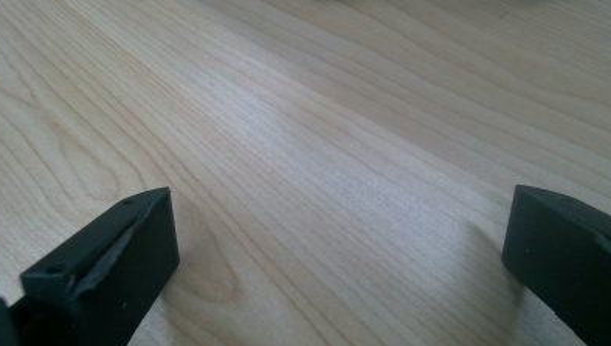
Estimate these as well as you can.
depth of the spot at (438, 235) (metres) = 0.129
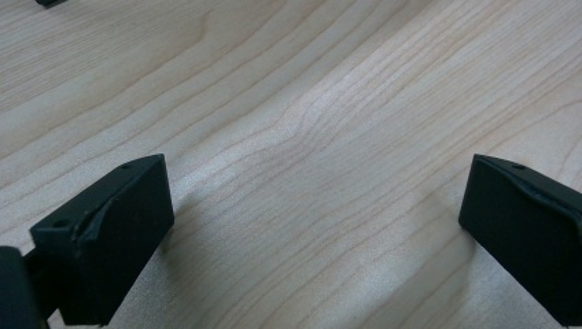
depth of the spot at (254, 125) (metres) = 0.130
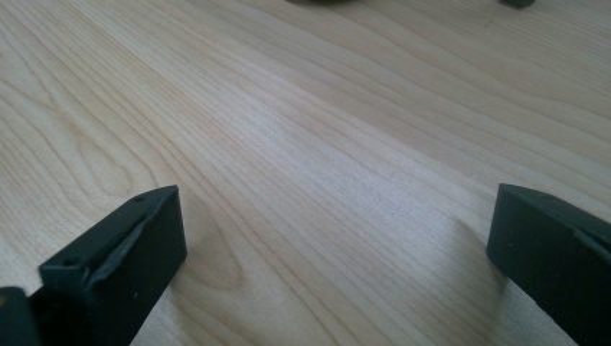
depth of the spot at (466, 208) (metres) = 0.132
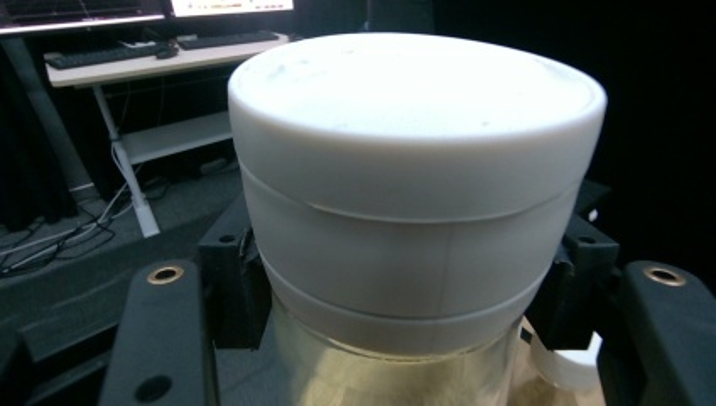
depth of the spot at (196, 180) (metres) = 2.284
